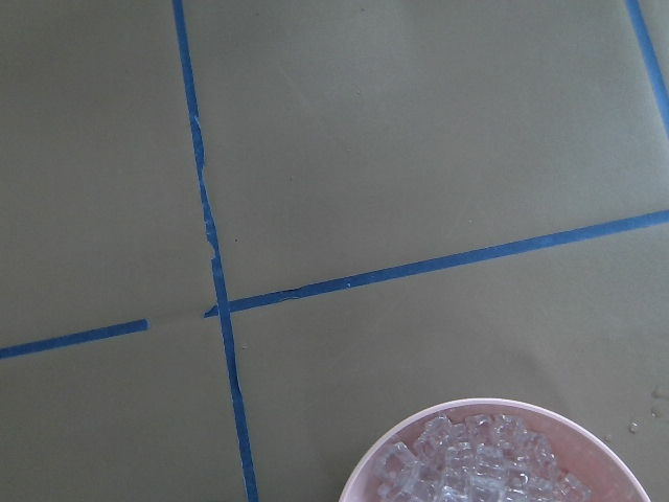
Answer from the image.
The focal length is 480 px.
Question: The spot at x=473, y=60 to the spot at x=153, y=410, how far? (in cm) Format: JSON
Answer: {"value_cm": 42.2}

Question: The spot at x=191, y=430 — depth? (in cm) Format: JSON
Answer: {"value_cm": 42.3}

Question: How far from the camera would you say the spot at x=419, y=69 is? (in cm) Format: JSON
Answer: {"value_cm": 43.5}

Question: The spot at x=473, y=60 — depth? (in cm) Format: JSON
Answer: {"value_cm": 43.0}

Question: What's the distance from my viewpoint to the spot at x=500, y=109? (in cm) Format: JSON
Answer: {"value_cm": 42.2}

